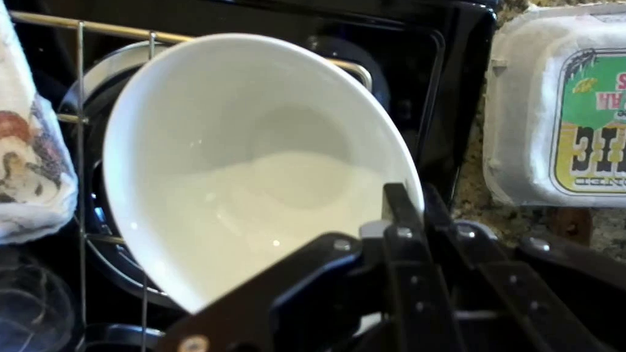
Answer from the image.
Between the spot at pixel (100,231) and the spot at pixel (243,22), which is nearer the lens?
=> spot at pixel (243,22)
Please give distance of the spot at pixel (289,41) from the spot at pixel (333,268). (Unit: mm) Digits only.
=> 182
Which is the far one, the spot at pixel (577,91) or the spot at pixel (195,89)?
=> spot at pixel (577,91)
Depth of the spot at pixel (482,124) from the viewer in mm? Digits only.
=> 277
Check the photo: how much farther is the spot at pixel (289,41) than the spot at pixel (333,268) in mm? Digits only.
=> 149
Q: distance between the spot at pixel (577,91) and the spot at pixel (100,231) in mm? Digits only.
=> 297
